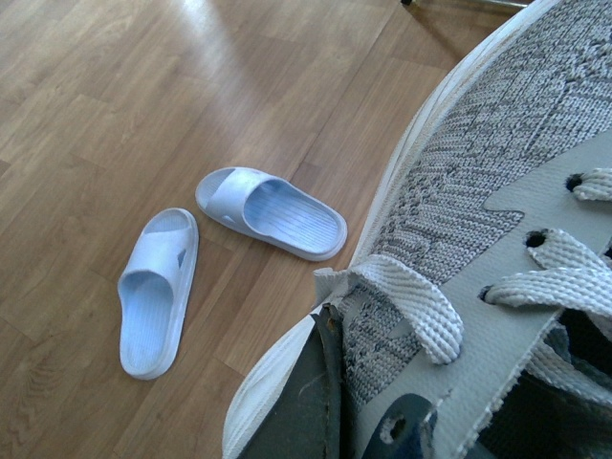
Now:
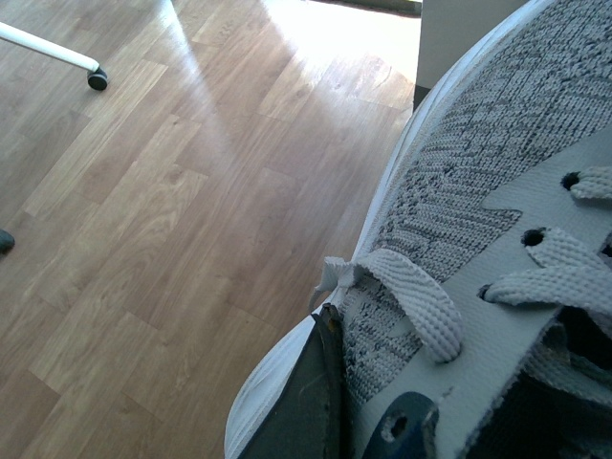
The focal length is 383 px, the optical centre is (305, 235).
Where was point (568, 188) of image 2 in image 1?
on the gripper
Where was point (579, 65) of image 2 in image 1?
on the gripper
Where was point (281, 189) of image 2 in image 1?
hidden
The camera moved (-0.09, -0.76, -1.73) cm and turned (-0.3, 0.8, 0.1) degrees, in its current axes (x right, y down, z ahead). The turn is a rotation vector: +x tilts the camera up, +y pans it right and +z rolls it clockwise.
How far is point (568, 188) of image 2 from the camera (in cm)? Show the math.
Match in image 1: it moves with the camera, so can't triangulate
Depth ≈ 7.2 cm
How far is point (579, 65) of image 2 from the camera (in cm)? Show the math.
Match in image 1: it moves with the camera, so can't triangulate
Depth ≈ 8.7 cm
